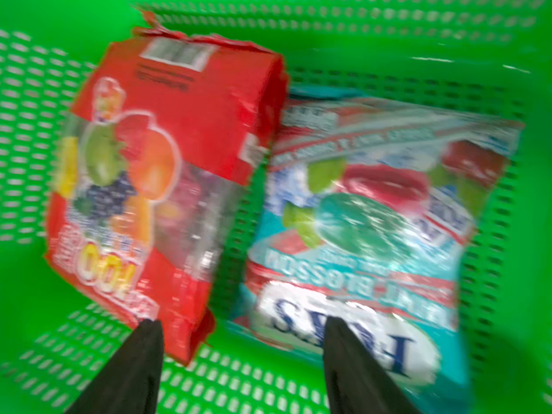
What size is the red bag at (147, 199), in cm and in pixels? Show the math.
Physical span ~ 16.2 cm
Edges: (112, 312), (199, 37)
Span in the image = sqrt((199 - 112)**2 + (312 - 37)**2) = 288 px
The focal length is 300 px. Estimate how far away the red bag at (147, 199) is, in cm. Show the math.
Depth = focal length * physical span / span in the image = 300 * 16.2 / 288 = 16.9 cm
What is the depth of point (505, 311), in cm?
16.5
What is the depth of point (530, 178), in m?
0.165
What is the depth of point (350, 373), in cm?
7.4
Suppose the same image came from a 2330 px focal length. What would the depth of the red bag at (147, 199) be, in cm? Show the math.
Depth = focal length * physical span / span in the image = 2330 * 16.2 / 288 = 131.1 cm
